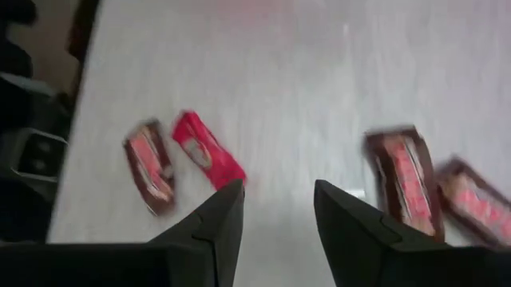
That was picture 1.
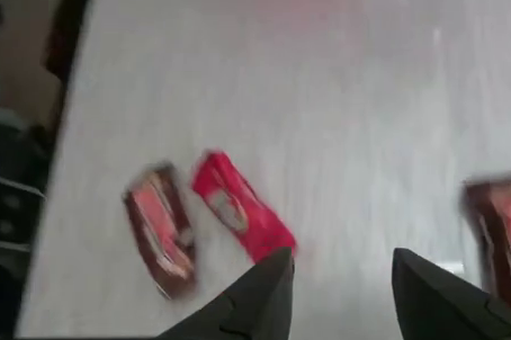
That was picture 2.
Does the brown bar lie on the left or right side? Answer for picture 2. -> right
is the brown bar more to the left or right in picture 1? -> right
